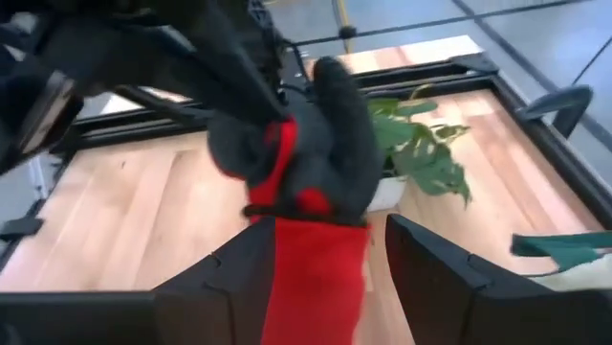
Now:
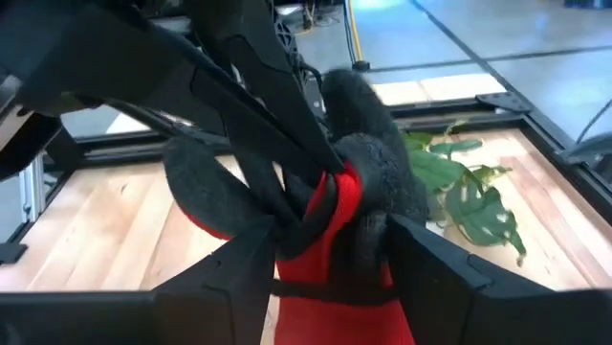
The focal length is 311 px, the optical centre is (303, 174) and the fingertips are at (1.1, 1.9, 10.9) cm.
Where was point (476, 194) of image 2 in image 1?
[427, 150]
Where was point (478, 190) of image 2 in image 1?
[430, 147]
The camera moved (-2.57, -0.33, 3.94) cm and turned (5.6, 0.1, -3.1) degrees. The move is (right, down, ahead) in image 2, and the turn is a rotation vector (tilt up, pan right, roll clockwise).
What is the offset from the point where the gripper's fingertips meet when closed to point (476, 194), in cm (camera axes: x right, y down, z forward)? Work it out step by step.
Match in image 1: (427, 150)
Lens distortion: small
With the camera's turn undone = (427, 150) rotated by (-5.6, -0.1, 3.1) degrees = (426, 187)
Shift in x = 426 − 476 = -50 px
Pixels from centre = 426 − 303 = 123 px
Depth = (focal length × move right − pixels from centre × move ahead) ÷ shift = (311 × (-2.57) − 123 × 3.94) ÷ (-50) = (-799.27 − 484.62) ÷ (-50) = -1283.89 ÷ (-50) = 25.7 cm
Right of the camera ≈ 14.5 cm
Down from the camera ≈ 1.6 cm
Offset = (right, down, depth) − fingertips = (14.5, 1.6, 25.7) − (1.1, 1.9, 10.9) = (13.4, -0.3, 14.8) cm
Between the fingers? no
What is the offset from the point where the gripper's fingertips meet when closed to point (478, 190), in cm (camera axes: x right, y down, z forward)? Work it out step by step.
Match in image 1: (430, 147)
Lens distortion: small
With the camera's turn undone = (430, 147) rotated by (-5.6, -0.1, 3.1) degrees = (429, 184)
Shift in x = 429 − 478 = -49 px
Pixels from centre = 429 − 303 = 126 px
Depth = (focal length × move right − pixels from centre × move ahead) ÷ shift = (311 × (-2.57) − 126 × 3.94) ÷ (-49) = (-799.27 − 496.44) ÷ (-49) = -1295.71 ÷ (-49) = 26.4 cm
Right of the camera ≈ 15.0 cm
Down from the camera ≈ 1.3 cm
Offset = (right, down, depth) − fingertips = (15.0, 1.3, 26.4) − (1.1, 1.9, 10.9) = (13.9, -0.6, 15.5) cm
Between the fingers? no
